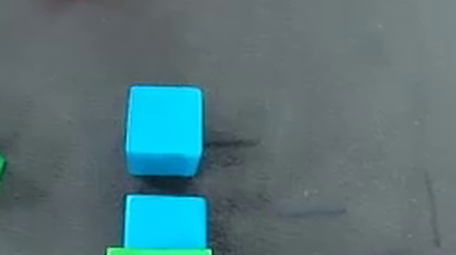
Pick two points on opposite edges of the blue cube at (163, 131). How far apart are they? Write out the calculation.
True size ≈ 3.0 cm
Edges: (127, 131), (203, 131)
Size in the image = 203 − 127 = 76 px
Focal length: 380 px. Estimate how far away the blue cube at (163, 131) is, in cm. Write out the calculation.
Depth = focal length × true size / size in the image = 380 × 3.0 / 76 = 15.0 cm
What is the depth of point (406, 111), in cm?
20.3
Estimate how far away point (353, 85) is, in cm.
20.5
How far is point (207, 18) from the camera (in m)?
0.211
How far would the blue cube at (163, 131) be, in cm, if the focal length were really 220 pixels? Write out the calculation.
Depth = focal length × true size / size in the image = 220 × 3.0 / 76 = 8.7 cm
